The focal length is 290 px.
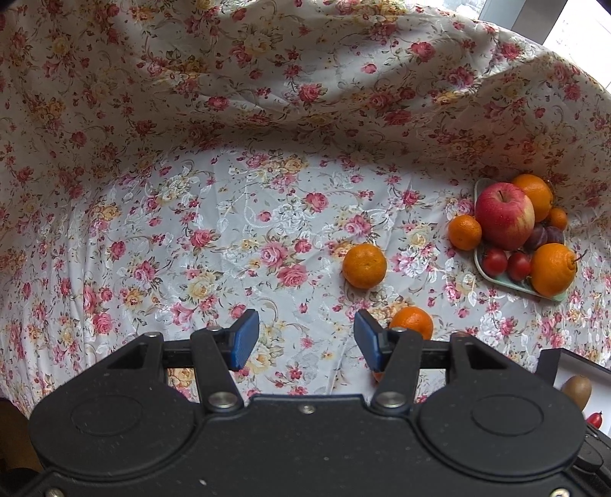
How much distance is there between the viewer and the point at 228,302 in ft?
0.904

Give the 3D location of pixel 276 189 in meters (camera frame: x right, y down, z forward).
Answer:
(-0.037, -0.069, 0.323)

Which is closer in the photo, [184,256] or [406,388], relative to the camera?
[406,388]

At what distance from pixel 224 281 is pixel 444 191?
0.284 meters

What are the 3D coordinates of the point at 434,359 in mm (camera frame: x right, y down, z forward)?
(47, 41, 92)

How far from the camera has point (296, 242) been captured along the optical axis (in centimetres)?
30.0

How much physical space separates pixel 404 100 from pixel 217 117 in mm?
224

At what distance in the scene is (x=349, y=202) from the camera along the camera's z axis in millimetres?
319

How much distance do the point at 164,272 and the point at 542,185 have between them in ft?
1.546

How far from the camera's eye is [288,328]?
270 mm

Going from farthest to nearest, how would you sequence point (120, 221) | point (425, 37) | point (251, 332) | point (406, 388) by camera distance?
point (120, 221) → point (425, 37) → point (251, 332) → point (406, 388)

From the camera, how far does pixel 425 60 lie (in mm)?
227

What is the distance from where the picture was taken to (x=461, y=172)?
0.340 metres

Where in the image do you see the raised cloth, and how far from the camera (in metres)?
(267, 77), 0.283 metres

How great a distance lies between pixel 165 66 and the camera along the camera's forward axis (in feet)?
0.807

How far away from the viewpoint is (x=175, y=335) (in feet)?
0.842

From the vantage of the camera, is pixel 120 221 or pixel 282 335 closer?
pixel 282 335

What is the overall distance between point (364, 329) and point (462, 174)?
32.2 centimetres
